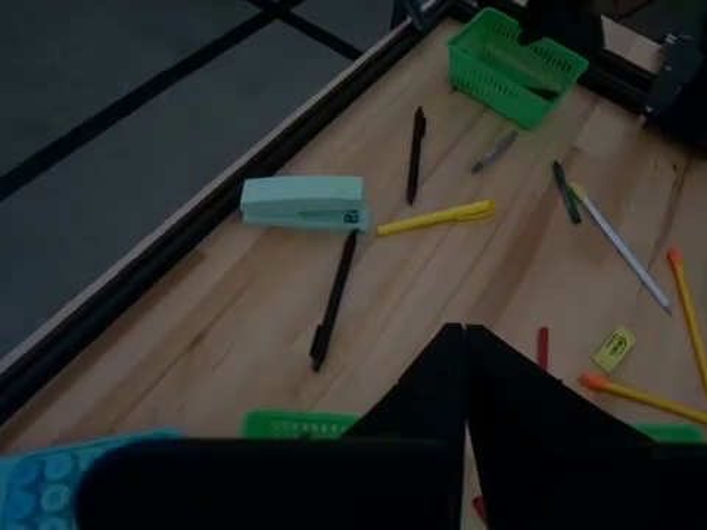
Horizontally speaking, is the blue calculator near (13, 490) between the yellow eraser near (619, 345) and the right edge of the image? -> no
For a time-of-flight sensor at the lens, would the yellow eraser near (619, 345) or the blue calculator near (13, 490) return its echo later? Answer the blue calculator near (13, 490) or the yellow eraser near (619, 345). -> the yellow eraser
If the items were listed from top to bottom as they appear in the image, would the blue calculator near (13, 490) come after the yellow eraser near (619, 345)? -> yes
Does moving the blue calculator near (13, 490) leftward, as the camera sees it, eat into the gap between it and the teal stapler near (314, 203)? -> no
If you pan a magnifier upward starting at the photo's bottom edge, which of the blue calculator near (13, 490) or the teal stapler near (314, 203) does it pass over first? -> the blue calculator
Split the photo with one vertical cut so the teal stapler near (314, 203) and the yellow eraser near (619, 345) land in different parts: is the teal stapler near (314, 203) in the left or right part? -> left
